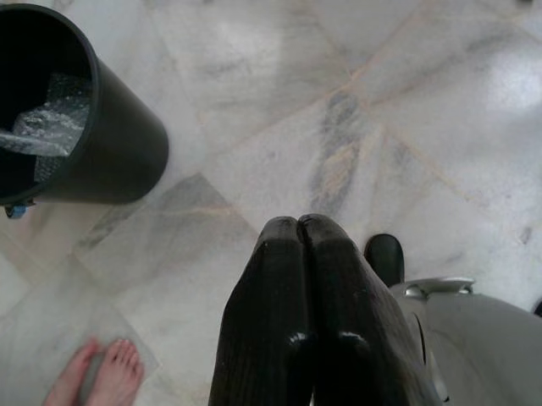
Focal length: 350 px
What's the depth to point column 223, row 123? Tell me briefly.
Approximately 715 millimeters.
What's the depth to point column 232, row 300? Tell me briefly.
Approximately 66 millimeters.
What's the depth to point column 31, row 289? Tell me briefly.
Approximately 762 millimeters.
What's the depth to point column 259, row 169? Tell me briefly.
Approximately 688 millimeters.
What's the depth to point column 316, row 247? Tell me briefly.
Approximately 73 millimeters.
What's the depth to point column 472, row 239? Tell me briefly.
Approximately 606 millimeters.
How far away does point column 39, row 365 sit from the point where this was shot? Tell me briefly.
739 millimeters, roughly.
